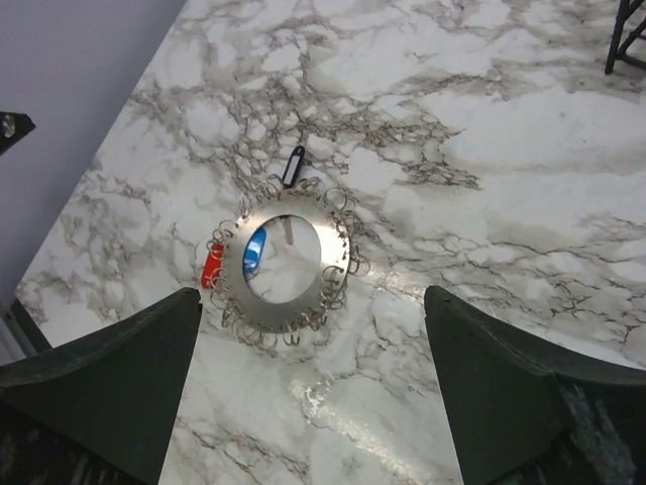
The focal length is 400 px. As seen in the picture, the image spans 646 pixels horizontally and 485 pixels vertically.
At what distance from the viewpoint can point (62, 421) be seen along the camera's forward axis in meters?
0.073

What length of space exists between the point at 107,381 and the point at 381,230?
27.6cm

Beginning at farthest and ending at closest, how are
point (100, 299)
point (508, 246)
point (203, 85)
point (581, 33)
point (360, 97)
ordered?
point (203, 85) > point (100, 299) > point (360, 97) > point (581, 33) > point (508, 246)

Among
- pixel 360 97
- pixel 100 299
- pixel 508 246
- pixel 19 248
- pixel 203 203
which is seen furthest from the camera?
pixel 19 248

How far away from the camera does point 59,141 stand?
23.14 inches

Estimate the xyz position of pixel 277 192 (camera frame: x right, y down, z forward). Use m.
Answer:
(-0.049, -0.052, 0.399)

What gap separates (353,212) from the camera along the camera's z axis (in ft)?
1.183

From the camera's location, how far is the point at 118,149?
0.575 m

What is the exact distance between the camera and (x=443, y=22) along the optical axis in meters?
0.379

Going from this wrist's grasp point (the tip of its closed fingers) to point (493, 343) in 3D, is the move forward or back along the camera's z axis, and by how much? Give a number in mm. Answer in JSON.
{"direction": "back", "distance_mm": 59}

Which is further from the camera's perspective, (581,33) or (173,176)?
(173,176)

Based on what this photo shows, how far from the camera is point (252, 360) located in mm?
362

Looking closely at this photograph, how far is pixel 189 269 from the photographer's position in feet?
1.427

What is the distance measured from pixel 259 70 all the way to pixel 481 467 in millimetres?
485

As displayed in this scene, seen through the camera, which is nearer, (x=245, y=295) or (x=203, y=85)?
(x=245, y=295)

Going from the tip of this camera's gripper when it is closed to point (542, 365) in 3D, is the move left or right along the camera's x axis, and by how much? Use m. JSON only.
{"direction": "right", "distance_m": 0.047}

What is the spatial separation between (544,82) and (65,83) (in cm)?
61.7

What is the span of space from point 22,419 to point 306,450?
0.287m

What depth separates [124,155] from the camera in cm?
56.4

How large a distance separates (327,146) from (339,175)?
0.127 feet

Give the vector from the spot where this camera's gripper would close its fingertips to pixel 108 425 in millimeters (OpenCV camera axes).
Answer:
(-42, 21, -62)

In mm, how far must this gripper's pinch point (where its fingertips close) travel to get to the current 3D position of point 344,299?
192

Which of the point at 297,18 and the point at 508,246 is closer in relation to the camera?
the point at 508,246

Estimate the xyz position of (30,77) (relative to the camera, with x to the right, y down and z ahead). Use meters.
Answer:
(-0.404, -0.229, 0.537)

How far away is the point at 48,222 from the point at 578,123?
0.701 meters

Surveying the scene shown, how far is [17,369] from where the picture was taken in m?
0.078

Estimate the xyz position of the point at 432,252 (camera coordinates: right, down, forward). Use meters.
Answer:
(0.085, 0.006, 0.316)
